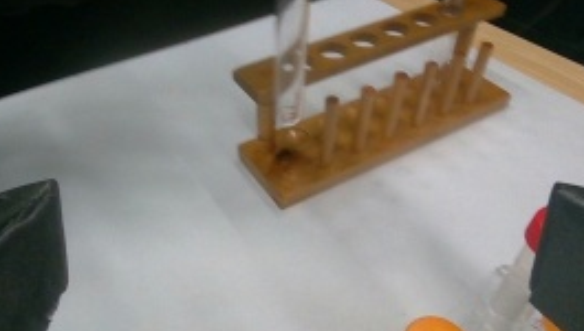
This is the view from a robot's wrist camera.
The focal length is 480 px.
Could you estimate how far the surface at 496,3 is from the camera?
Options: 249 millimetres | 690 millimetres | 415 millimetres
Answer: 415 millimetres
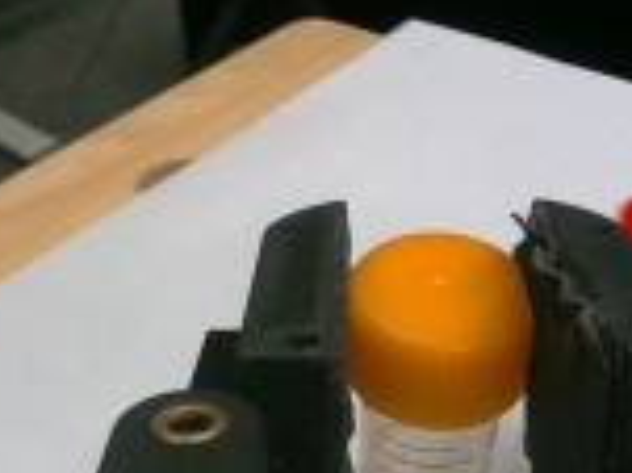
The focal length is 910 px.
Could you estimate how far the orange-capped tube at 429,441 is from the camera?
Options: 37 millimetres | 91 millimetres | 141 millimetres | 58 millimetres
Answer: 91 millimetres
